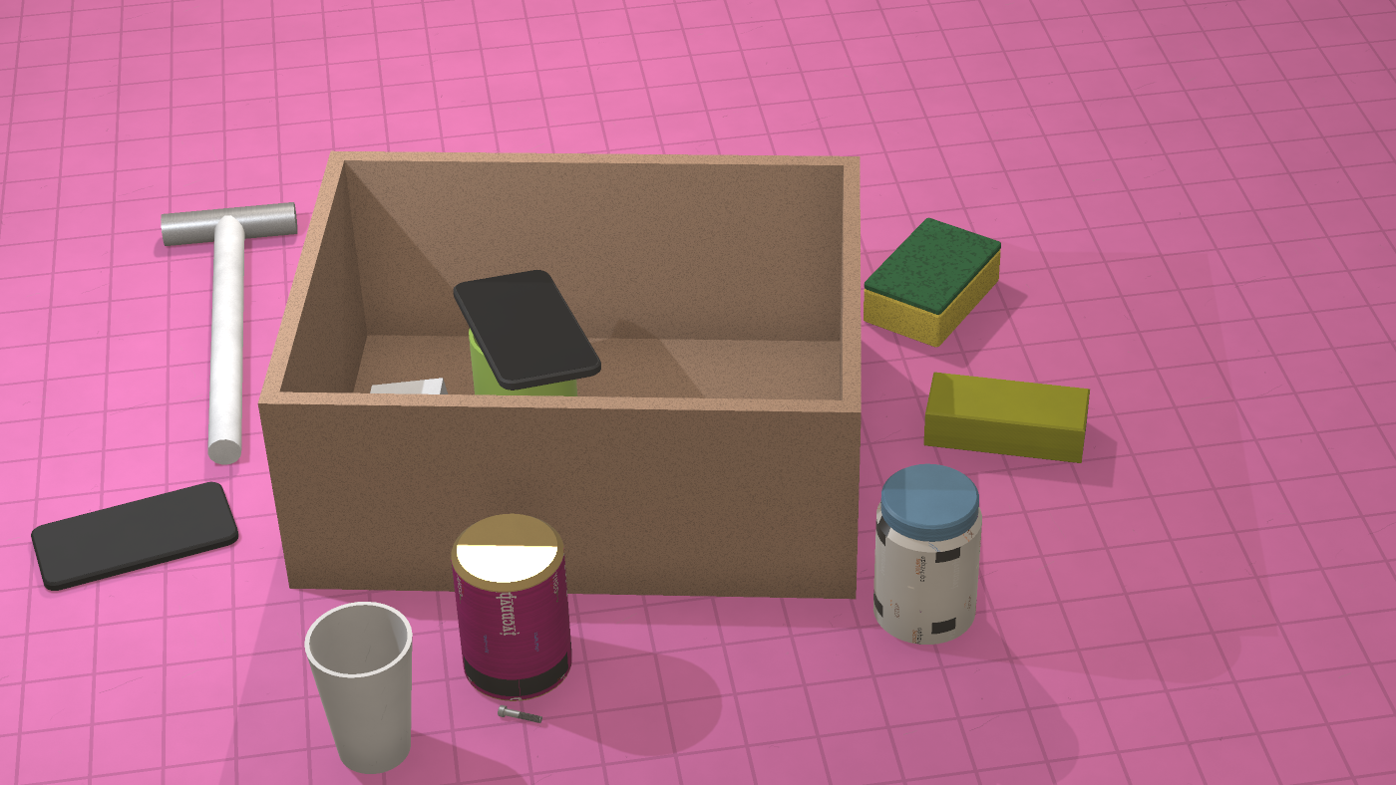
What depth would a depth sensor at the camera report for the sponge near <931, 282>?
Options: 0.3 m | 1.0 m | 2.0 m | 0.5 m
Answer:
2.0 m
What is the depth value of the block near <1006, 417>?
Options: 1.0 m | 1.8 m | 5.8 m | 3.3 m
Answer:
1.8 m
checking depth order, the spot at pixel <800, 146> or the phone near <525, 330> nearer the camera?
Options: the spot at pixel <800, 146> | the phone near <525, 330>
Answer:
the phone near <525, 330>
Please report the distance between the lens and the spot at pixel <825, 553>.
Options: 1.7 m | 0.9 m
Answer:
1.7 m
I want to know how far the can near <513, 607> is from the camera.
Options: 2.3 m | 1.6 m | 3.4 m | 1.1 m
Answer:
1.6 m
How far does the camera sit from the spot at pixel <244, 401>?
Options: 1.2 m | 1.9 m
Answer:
1.9 m
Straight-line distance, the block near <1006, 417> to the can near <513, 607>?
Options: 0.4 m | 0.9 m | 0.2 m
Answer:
0.4 m
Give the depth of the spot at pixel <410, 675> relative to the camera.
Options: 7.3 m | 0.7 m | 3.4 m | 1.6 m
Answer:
1.6 m
